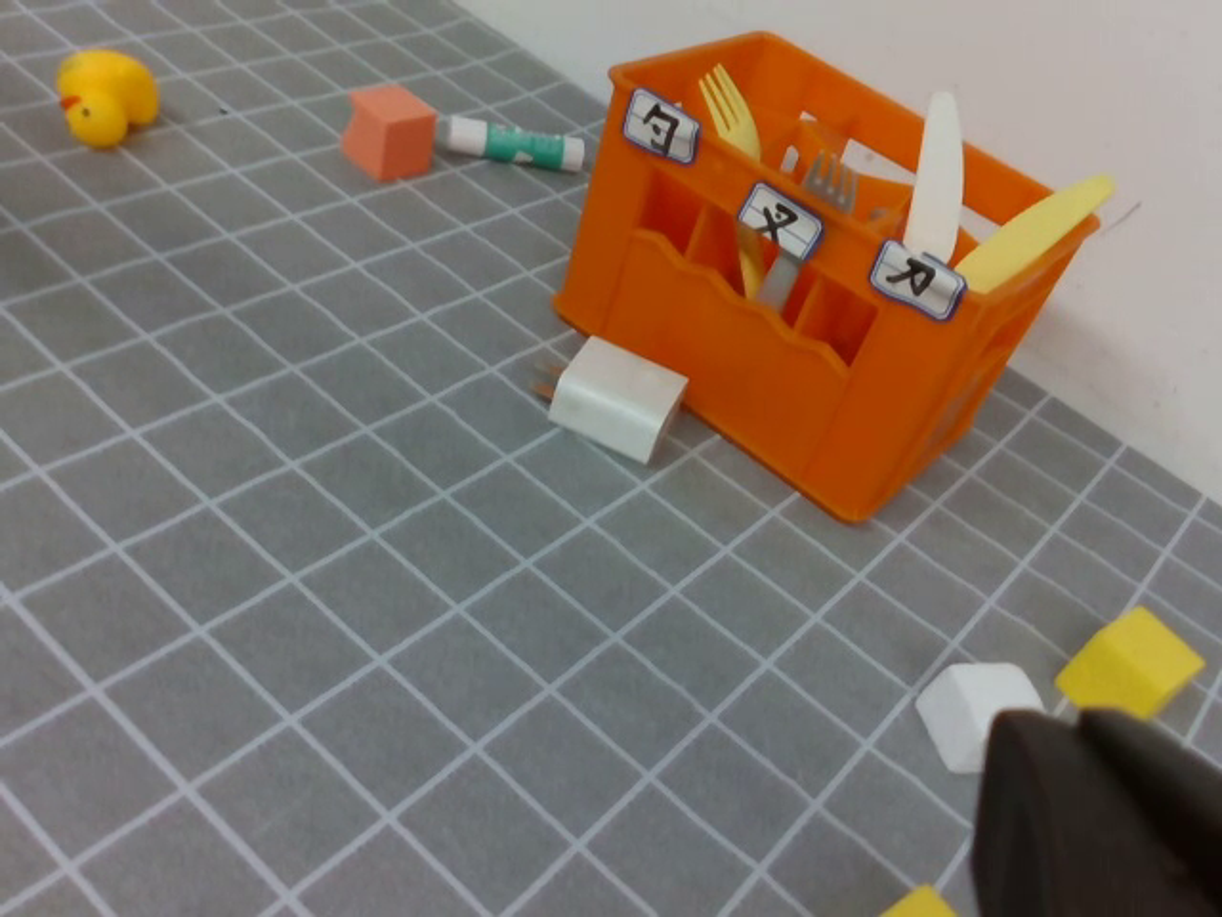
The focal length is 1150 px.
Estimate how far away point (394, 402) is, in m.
0.56
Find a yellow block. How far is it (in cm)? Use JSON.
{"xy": [1135, 663], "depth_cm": 50.9}
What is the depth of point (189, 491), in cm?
48.9
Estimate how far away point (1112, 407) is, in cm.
70.4
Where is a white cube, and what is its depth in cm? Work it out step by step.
Pixel: (961, 702)
Edges: (935, 746), (1016, 667)
Apparent span = √((1016 - 935)² + (746 - 667)²) = 113 px
True span ≈ 4.8 cm
Depth = focal length · true span / apparent span = 1150 · 4.8 / 113 = 48.8 cm
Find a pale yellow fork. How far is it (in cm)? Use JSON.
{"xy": [728, 106], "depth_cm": 50.6}
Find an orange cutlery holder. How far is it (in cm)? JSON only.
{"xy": [850, 386], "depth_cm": 53.5}
